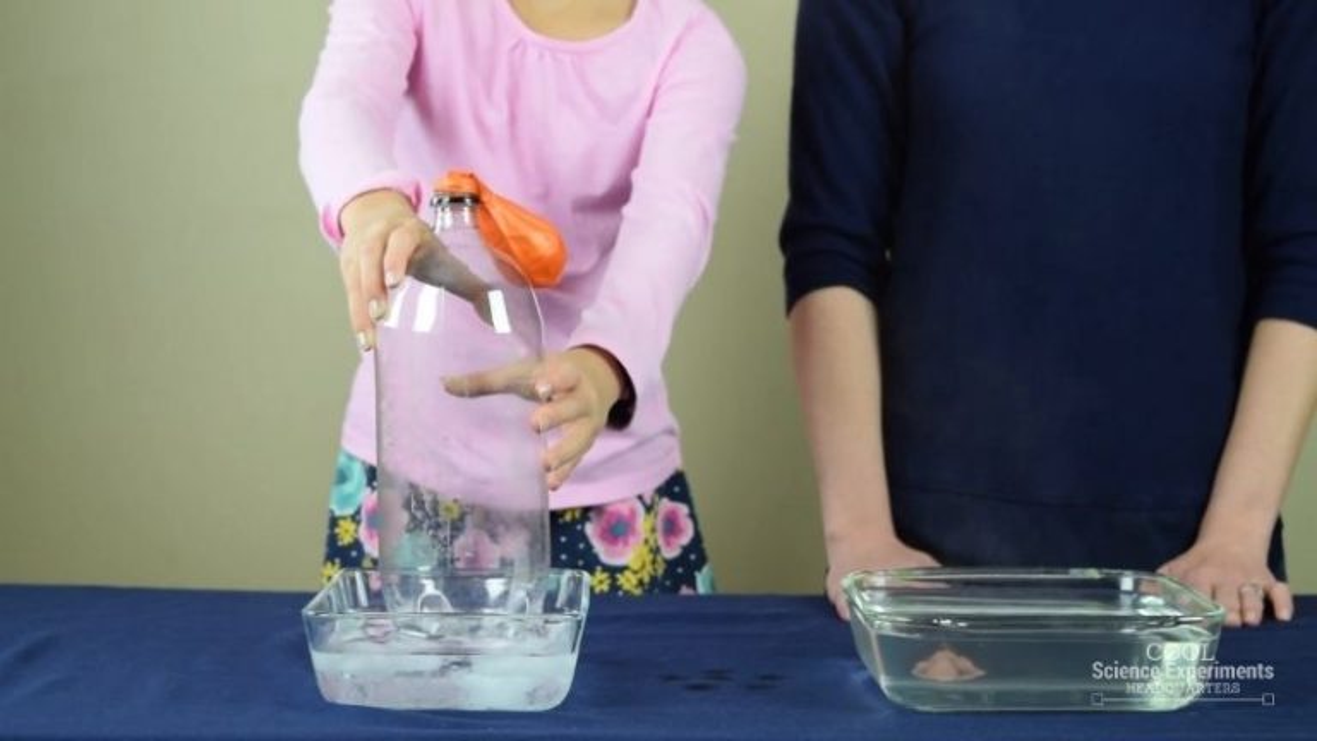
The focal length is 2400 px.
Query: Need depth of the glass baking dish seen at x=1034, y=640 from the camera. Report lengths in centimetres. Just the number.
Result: 137.1
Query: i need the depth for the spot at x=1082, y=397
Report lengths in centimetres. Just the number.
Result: 186.3
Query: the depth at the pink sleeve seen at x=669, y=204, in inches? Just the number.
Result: 68.5
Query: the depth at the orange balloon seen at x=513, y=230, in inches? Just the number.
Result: 57.9
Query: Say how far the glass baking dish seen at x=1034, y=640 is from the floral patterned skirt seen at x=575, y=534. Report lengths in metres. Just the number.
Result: 0.555
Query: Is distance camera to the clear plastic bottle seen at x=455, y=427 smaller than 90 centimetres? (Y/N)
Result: N
